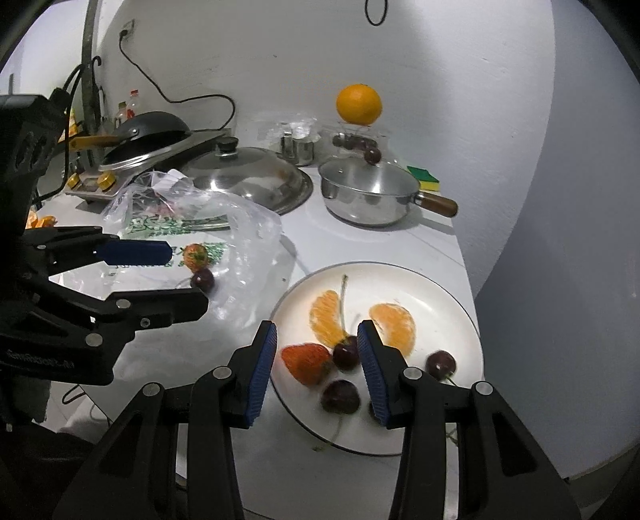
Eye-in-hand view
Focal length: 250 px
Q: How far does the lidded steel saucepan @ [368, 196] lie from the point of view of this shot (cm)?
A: 32
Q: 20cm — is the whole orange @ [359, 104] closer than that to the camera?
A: No
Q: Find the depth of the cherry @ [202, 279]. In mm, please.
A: 237
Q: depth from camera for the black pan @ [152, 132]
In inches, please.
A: 19
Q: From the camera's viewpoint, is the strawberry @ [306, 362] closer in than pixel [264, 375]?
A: No
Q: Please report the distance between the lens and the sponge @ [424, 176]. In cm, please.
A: 53
